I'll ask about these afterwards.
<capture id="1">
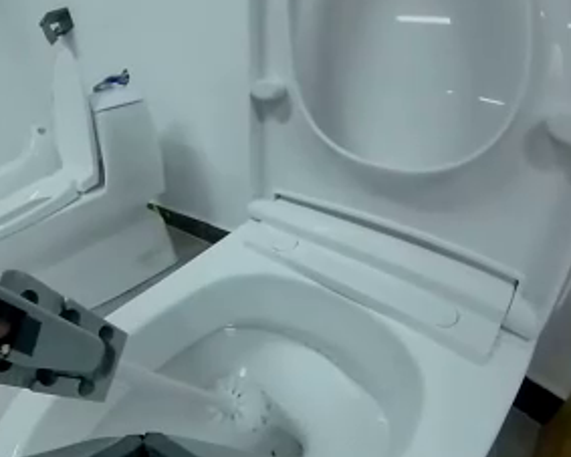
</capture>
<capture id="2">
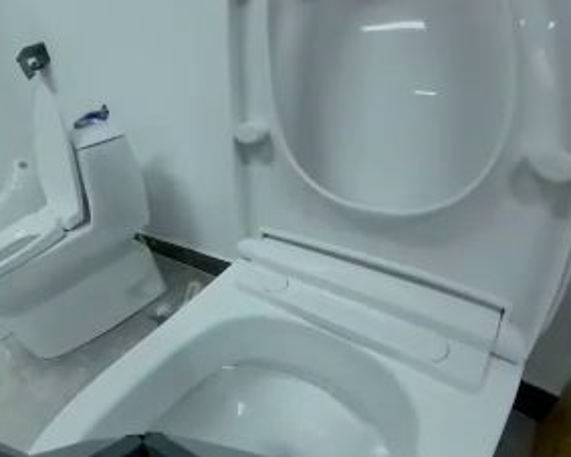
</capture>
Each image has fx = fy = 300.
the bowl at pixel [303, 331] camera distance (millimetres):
367
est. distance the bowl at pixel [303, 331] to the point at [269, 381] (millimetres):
119
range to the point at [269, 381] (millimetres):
421
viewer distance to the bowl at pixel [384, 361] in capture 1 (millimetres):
314
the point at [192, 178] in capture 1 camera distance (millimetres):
1125
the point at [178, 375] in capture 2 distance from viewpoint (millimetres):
319
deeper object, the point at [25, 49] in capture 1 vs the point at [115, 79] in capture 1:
point at [25, 49] in capture 1
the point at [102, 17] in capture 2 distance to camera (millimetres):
831
